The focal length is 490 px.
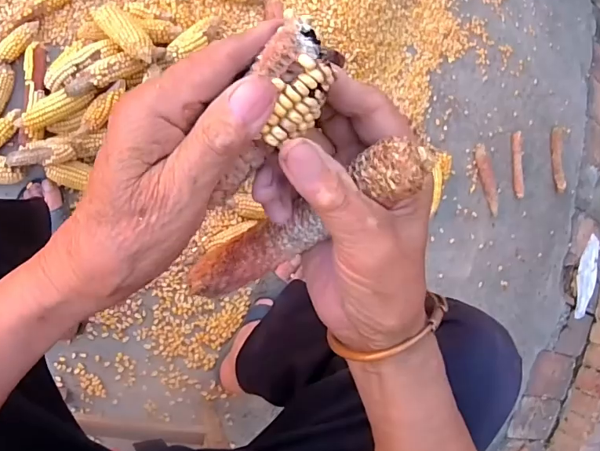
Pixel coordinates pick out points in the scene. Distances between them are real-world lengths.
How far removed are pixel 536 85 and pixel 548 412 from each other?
0.764 meters

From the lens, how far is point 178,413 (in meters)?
0.747

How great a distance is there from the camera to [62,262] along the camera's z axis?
0.596 ft

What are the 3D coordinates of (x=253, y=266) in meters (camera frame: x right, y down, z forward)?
(-0.025, 0.022, 0.258)

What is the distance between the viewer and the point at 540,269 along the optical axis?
3.194ft

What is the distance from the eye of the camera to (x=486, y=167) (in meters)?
0.890

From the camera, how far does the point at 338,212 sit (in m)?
0.201

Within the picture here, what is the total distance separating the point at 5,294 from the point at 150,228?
0.274 ft

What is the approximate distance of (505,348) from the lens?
361 millimetres

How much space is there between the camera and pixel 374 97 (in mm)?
215

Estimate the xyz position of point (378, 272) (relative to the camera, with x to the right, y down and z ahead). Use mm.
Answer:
(35, 20, 210)

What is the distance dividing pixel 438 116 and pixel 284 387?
58.2 centimetres

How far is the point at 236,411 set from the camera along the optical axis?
78.4cm

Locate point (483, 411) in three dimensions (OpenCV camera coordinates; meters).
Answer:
(0.158, 0.149, 0.363)

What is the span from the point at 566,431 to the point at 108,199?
1.236 m

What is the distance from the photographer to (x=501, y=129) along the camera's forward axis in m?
0.910

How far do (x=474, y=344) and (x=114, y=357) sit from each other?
0.564 meters
